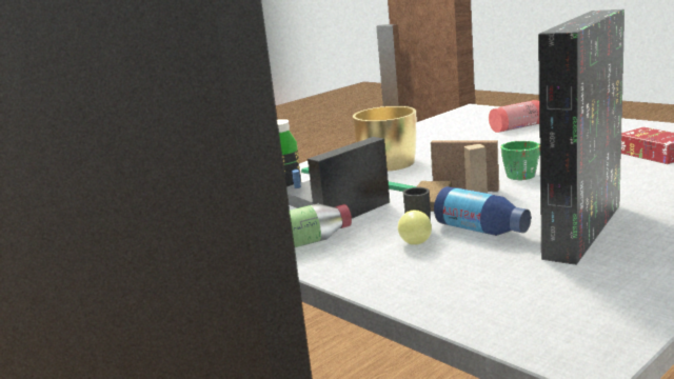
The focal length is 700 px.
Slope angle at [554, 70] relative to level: 90°
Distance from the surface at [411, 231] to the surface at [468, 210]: 8.0 cm
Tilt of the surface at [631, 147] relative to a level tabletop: 90°
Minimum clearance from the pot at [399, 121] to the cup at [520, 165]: 15.8 cm
